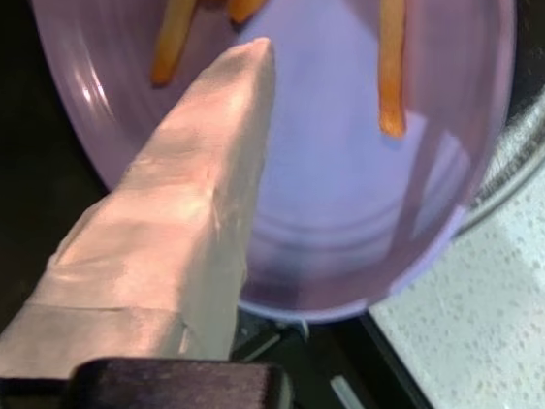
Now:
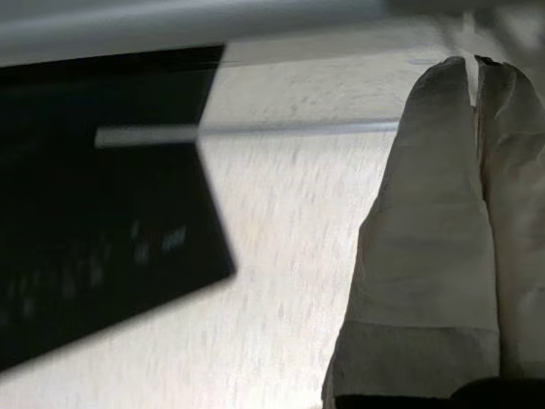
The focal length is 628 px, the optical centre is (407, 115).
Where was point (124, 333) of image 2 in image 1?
out of view
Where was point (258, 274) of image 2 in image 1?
out of view
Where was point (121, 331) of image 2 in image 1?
out of view
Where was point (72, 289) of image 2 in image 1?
out of view
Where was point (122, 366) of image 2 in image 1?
out of view
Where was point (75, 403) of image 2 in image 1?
out of view
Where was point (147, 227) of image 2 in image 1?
out of view
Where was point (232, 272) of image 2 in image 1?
out of view
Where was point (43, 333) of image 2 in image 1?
out of view
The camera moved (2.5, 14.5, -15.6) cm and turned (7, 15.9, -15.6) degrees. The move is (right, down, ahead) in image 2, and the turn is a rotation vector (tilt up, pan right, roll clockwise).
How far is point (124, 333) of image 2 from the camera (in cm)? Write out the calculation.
Same point in image 1: out of view, so can't triangulate
Estimated depth ≈ 45.3 cm
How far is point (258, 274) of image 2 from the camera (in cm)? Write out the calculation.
Same point in image 1: out of view, so can't triangulate
Estimated depth ≈ 41.2 cm
